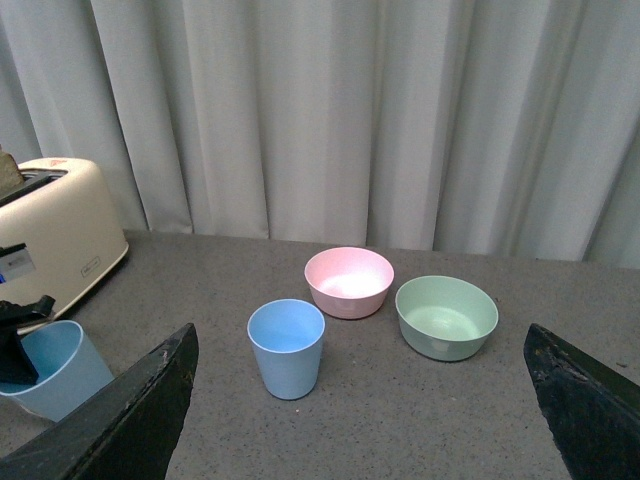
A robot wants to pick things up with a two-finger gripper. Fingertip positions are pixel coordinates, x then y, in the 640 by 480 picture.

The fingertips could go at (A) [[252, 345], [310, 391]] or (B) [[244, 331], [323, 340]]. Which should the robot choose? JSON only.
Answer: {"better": "A", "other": "misses"}

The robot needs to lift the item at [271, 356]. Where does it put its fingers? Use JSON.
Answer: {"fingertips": [[244, 368], [331, 366]]}

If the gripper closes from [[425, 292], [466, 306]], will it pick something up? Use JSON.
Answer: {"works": false, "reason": "finger_hits_object"}

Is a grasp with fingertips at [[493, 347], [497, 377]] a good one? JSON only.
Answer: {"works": false, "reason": "finger_hits_object"}

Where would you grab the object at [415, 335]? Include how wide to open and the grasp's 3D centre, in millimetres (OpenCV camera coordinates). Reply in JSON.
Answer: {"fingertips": [[461, 330], [513, 338]], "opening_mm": 59, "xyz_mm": [195, 105, 466]}

